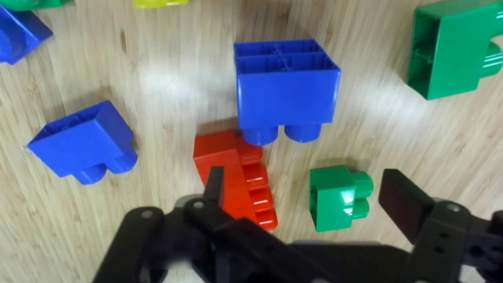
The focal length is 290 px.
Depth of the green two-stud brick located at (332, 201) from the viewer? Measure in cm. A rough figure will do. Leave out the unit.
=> 28
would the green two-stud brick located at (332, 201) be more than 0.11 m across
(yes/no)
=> no
